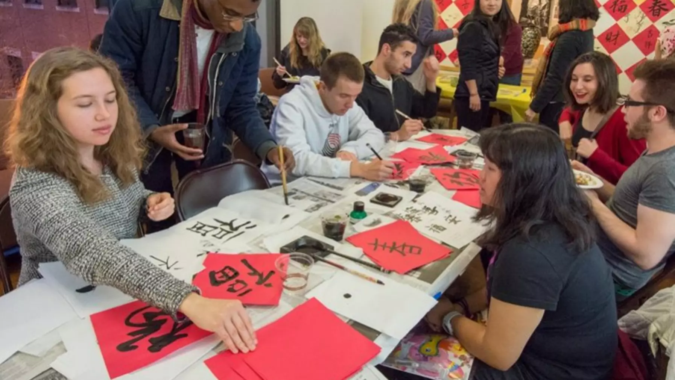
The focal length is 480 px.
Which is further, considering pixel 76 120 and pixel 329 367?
pixel 76 120

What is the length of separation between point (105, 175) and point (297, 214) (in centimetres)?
60

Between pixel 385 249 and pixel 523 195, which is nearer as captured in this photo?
pixel 523 195

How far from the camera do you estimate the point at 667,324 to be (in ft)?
3.70

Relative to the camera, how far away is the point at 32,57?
3.03 m

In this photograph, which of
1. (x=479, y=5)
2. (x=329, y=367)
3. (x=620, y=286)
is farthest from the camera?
(x=479, y=5)

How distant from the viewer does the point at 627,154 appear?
221 centimetres

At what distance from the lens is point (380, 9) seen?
518 centimetres

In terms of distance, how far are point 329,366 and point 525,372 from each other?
1.97 ft

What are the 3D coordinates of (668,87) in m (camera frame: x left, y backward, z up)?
(-1.13, -1.64, 0.35)

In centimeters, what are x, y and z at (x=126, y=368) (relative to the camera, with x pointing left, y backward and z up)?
(40, -90, -33)

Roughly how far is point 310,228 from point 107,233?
60cm

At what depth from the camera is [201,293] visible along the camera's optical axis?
3.77 feet

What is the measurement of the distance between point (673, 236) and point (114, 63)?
5.91 ft

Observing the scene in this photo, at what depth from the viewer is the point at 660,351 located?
1.12m

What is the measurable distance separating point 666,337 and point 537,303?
1.05ft

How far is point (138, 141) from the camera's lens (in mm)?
1541

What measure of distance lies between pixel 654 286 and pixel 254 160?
1833 mm

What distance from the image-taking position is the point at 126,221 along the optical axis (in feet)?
4.74

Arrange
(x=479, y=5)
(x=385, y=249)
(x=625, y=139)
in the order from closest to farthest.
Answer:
(x=385, y=249), (x=625, y=139), (x=479, y=5)

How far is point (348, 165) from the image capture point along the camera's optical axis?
2.00m

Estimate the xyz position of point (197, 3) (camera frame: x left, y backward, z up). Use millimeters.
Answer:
(498, -1704, 662)

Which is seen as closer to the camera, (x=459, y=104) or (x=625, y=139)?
(x=625, y=139)
